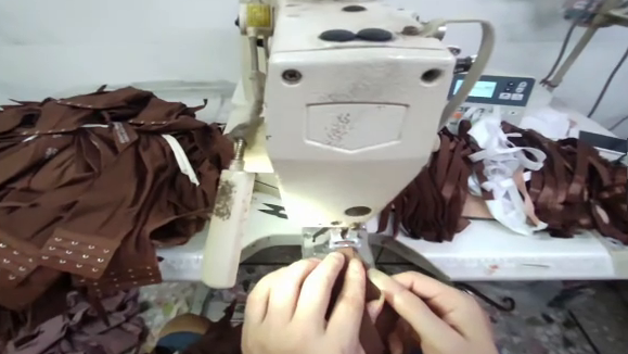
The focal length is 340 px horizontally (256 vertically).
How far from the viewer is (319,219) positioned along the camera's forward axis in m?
0.25

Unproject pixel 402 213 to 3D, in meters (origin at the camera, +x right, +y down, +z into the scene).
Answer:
(0.126, 0.068, 0.519)

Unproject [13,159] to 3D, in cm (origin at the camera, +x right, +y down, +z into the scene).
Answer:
(-39.2, -3.0, 42.7)

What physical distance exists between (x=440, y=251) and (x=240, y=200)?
1.198ft

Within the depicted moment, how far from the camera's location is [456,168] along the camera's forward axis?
546mm

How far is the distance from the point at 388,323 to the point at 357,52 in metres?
0.28

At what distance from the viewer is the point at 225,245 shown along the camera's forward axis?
21.5 cm

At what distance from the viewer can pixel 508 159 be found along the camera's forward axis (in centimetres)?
57.2

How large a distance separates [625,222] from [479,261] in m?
0.24

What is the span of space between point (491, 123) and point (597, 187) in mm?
191

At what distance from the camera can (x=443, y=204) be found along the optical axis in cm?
51.0

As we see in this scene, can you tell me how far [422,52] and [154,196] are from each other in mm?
386

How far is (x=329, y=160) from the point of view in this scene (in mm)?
186

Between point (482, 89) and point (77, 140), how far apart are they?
71.3cm

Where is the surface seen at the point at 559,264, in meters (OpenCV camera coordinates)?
(0.319, 0.147, 0.490)

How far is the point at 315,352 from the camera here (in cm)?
24.6

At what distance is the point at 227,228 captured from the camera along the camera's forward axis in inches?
8.49

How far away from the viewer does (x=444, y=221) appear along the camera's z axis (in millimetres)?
495
